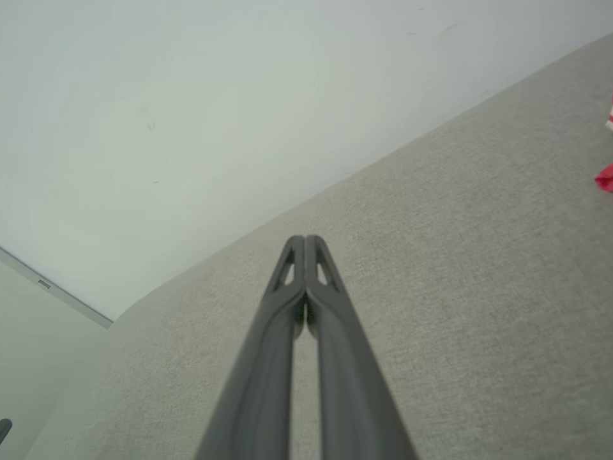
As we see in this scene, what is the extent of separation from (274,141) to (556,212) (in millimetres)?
515

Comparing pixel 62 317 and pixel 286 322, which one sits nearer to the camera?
pixel 286 322

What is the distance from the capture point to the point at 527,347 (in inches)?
6.89

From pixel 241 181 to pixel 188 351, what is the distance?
0.411 metres

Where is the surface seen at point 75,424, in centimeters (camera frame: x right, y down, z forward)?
(-33.3, 28.1, 43.4)

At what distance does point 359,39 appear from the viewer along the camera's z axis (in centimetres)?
52.1

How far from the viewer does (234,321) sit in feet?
1.196

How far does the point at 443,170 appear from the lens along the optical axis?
33.3 cm

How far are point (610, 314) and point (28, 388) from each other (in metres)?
1.484

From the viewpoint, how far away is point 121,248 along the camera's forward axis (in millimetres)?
879

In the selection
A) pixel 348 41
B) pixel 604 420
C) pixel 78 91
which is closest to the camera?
pixel 604 420

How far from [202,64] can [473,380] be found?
2.057 feet

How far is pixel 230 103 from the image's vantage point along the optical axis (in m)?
0.608

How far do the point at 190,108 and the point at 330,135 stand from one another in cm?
28.6

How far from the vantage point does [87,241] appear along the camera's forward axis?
88.2 centimetres

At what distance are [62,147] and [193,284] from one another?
50.2 cm

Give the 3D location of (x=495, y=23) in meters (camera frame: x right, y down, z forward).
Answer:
(0.300, -0.327, 0.484)

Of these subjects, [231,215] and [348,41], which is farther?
[231,215]

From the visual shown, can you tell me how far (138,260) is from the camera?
0.898m

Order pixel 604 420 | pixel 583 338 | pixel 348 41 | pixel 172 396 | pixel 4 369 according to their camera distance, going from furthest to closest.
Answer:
1. pixel 4 369
2. pixel 348 41
3. pixel 172 396
4. pixel 583 338
5. pixel 604 420

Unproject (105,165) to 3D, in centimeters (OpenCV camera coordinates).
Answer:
(-47.4, -15.3, 72.4)

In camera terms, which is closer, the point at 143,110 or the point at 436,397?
the point at 436,397

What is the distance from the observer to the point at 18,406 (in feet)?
3.288
